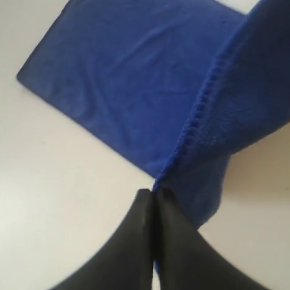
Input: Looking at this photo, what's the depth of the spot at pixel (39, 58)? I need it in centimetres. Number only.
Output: 51.2
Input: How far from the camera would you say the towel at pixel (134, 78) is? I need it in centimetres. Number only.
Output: 46.4
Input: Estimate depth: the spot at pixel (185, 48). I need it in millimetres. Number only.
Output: 454
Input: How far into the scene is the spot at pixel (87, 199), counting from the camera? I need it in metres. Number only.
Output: 0.456
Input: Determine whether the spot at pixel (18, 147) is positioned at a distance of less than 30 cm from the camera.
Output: no
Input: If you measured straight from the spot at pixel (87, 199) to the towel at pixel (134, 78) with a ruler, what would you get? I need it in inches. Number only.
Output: 7.9
